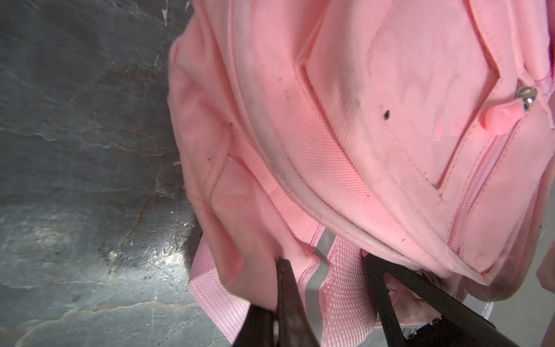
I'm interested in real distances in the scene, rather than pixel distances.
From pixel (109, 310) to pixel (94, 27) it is 12.9 centimeters.
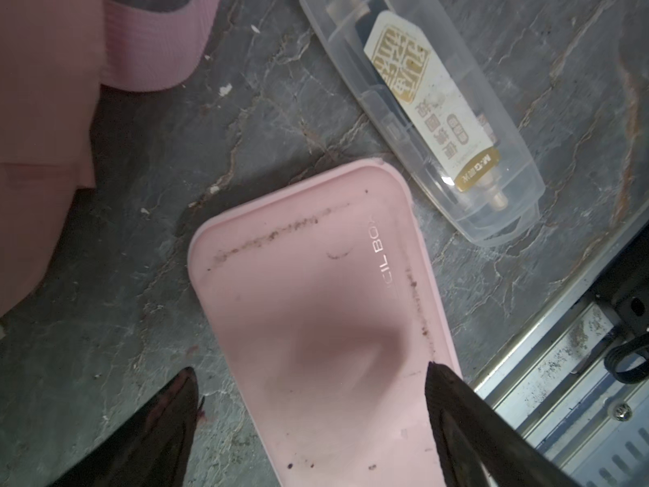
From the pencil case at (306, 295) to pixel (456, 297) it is 8.5 centimeters.
